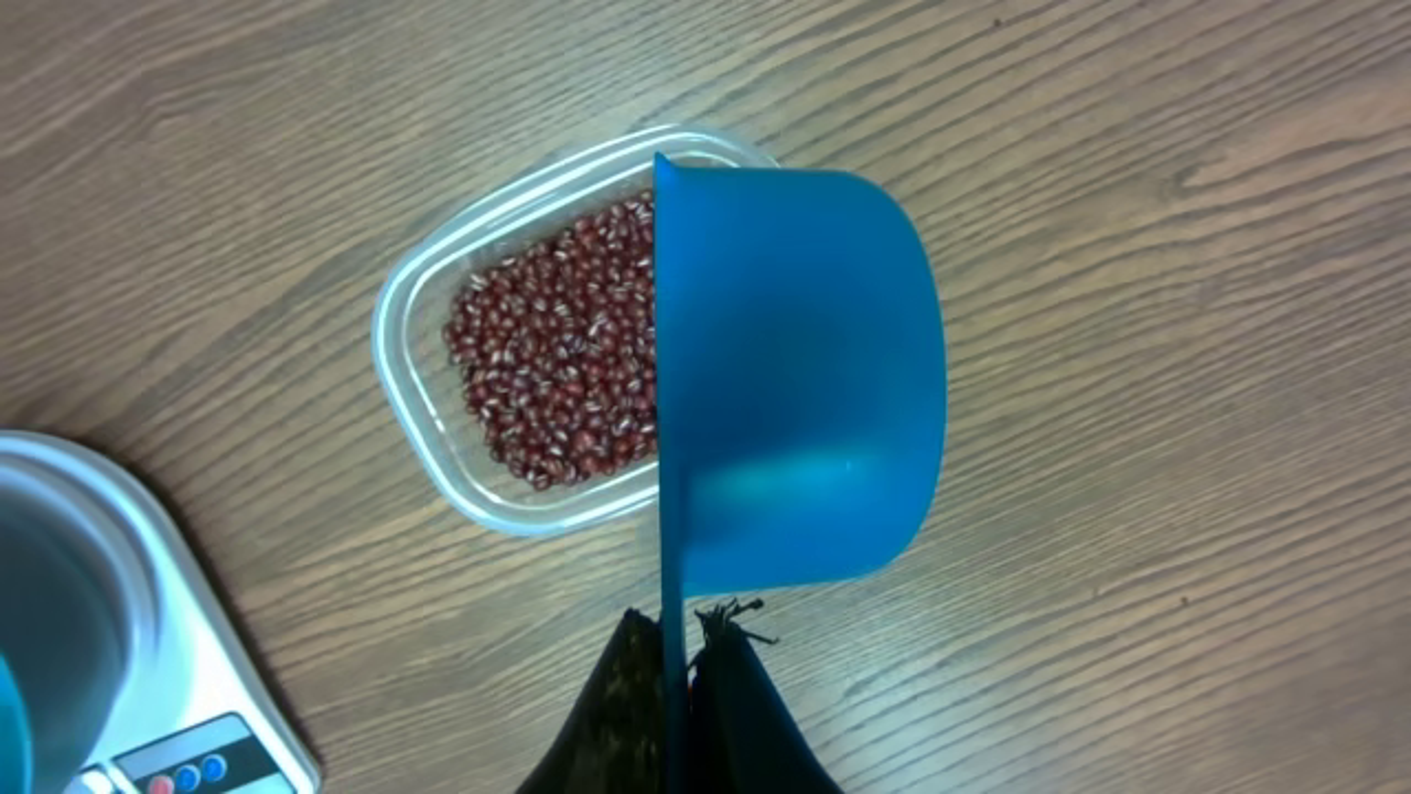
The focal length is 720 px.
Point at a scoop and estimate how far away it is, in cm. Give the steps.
Position in the image: (805, 398)
Endpoints: (660, 450), (943, 443)
Size in the image = sqrt((943 - 660)^2 + (450 - 443)^2) = 283 px
Real size: about 4.4 cm
Distance from the camera = focal length * real size / size in the image = 720 * 4.4 / 283 = 11.2 cm
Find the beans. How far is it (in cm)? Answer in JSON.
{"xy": [552, 331], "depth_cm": 27.5}
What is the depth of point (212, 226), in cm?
31.4
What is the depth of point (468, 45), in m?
0.301
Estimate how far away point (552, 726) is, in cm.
35.3
